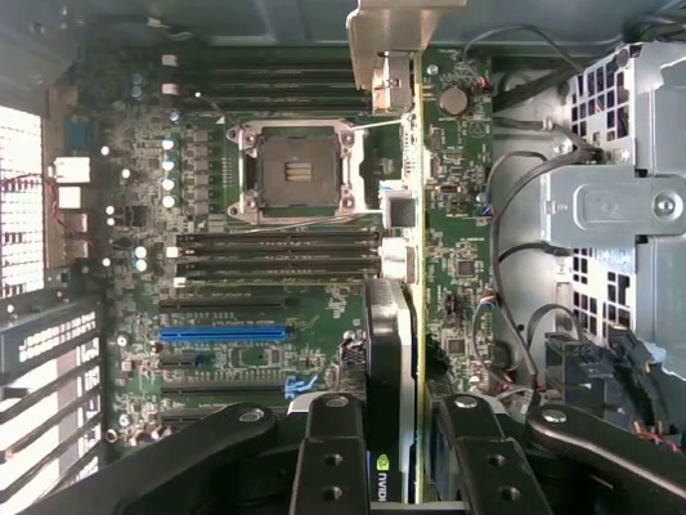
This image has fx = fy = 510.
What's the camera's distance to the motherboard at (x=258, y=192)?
Approximately 36.7 centimetres
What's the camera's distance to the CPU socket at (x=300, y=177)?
Approximately 36.9 centimetres
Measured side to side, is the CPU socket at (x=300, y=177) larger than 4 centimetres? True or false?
True
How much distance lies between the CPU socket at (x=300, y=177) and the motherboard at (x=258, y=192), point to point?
Approximately 3.3 centimetres
